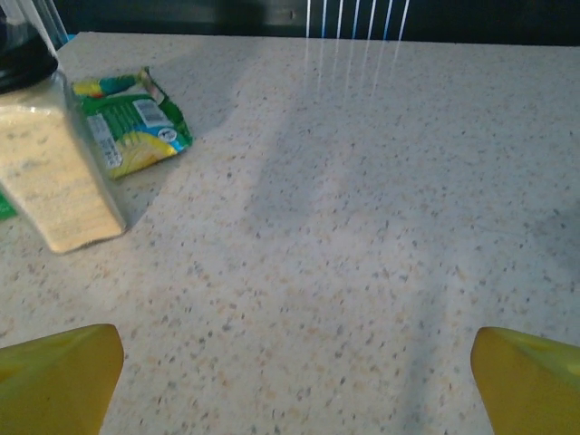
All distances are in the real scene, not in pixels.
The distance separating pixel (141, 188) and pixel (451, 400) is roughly 21.1 cm.
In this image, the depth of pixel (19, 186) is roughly 15.8 cm.
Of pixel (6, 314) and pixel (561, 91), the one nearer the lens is pixel (6, 314).
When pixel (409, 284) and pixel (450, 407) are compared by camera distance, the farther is pixel (409, 284).
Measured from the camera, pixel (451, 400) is 14.6 cm away.
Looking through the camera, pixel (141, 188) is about 23.4 cm away.
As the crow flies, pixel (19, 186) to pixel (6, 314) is 6.6 cm.
